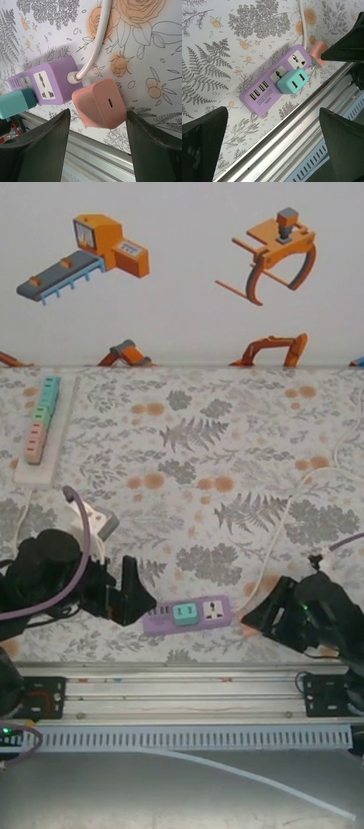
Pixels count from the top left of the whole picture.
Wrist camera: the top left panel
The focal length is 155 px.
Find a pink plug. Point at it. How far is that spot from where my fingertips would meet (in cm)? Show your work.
Where the fingertips would meet: pixel (97, 113), depth: about 14.9 cm
Pink plug: pixel (99, 103), depth: about 12.5 cm
Ahead = object depth - fingertip depth = 12.5 - 14.9 = -2.4 cm
Right of the fingertips: about 0.1 cm
Down from the fingertips: about -1.2 cm
Distance = sqrt(ahead^2 + right^2 + down^2) = sqrt((-2.4)^2 + 0.1^2 + (-1.2)^2) = 2.7 cm
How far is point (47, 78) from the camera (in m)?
0.169
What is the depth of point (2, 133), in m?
0.447
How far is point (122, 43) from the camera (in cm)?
12.6
